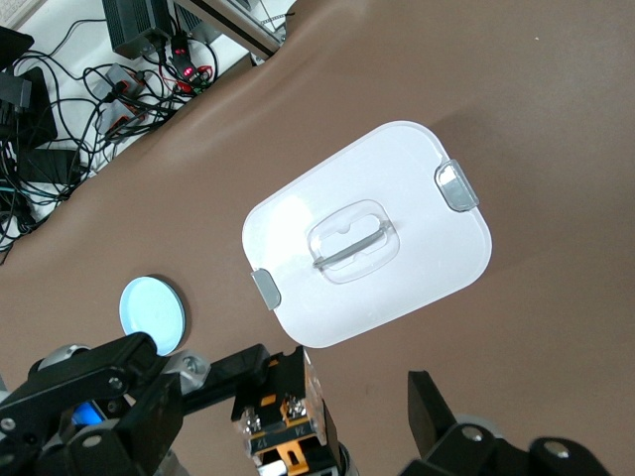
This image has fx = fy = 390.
Query: Figure out the distance from the fingertips to the switch seen at (287, 422). Give it in inches. Format: JSON
Result: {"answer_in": 1.5}
